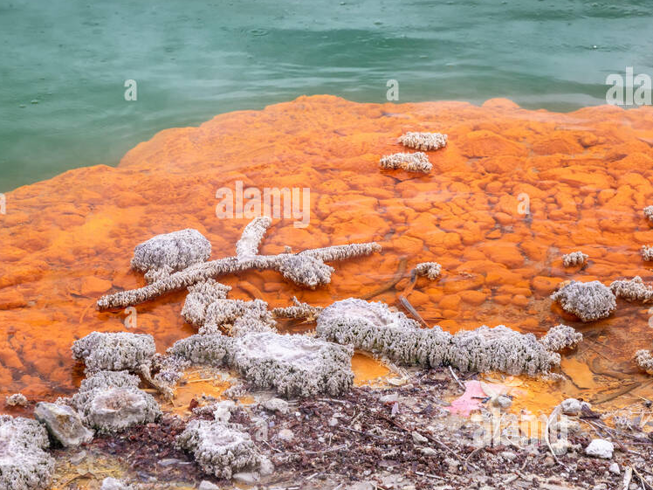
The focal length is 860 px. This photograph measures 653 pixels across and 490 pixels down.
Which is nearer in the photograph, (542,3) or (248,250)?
(248,250)

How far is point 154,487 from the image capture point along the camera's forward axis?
4583 millimetres

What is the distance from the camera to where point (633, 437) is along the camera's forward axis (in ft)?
17.0

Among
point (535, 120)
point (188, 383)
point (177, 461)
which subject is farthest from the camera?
point (535, 120)

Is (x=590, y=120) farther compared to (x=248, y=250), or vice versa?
(x=590, y=120)

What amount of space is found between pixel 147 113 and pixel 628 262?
619cm

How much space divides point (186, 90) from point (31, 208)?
362 centimetres

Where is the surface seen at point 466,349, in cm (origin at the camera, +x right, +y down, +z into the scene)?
(94, 71, 589)

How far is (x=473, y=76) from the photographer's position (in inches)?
472

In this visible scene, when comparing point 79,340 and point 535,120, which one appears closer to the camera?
point 79,340

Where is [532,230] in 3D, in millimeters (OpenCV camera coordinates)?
(1896, -137, 8102)

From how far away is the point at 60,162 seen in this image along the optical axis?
966cm

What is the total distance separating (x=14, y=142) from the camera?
1008 cm

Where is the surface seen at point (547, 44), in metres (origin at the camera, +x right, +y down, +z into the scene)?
(3.32, -3.03, 13.20)

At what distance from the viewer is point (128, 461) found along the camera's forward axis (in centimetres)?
482

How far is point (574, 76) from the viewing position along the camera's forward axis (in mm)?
12103

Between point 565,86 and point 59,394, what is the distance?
8.50 m

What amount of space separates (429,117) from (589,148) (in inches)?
74.8

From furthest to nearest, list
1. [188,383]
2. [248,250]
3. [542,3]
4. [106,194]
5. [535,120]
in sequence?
[542,3], [535,120], [106,194], [248,250], [188,383]

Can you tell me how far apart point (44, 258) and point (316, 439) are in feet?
12.1

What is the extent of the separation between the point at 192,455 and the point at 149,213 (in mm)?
3966

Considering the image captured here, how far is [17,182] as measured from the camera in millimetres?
9210

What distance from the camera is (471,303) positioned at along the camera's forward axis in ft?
22.9
